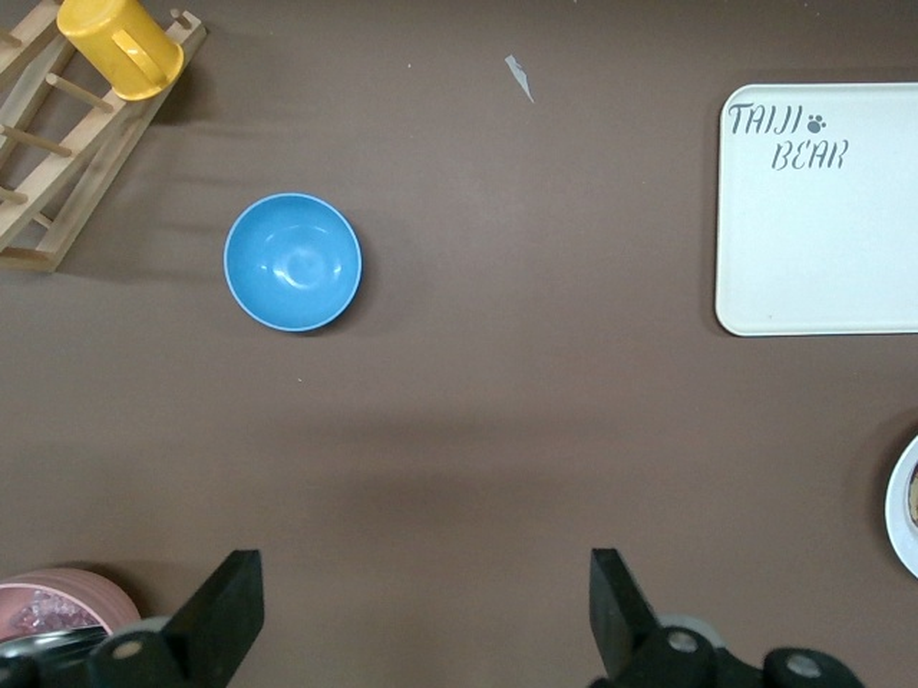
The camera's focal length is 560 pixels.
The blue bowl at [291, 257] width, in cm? 13.3cm
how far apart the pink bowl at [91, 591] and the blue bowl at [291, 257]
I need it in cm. 39.8cm
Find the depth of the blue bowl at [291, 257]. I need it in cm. 57.6cm
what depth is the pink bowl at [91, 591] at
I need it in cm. 56.1cm
